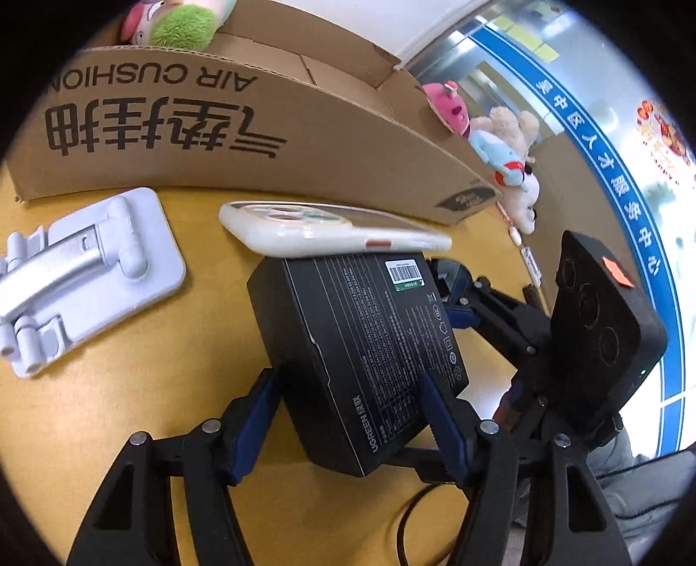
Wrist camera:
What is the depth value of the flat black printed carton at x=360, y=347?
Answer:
around 10.6 cm
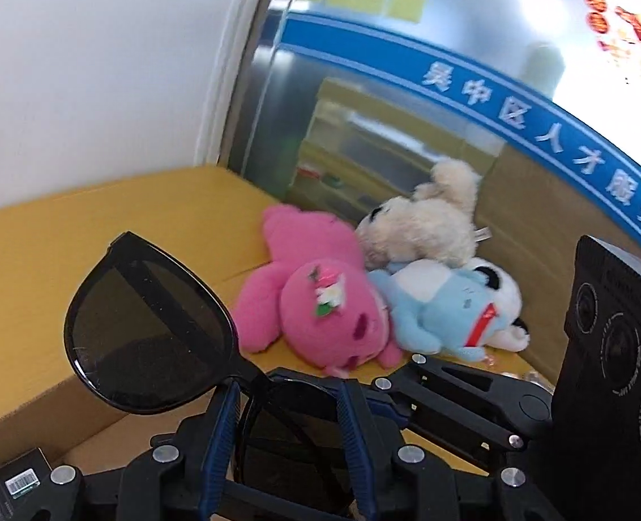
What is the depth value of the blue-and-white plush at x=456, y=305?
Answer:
around 44.6 cm
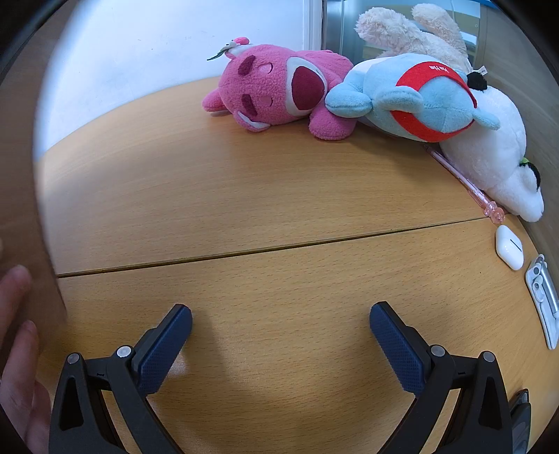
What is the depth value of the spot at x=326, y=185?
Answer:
around 17.8 cm
